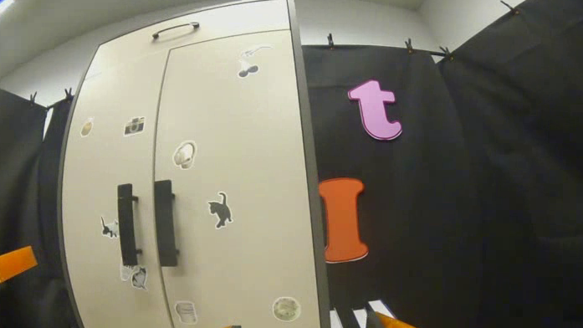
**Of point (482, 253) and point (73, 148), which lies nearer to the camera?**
Point (73, 148).

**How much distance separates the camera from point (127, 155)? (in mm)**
409 mm.

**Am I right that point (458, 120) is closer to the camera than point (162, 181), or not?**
No.

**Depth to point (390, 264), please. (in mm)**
812 mm.

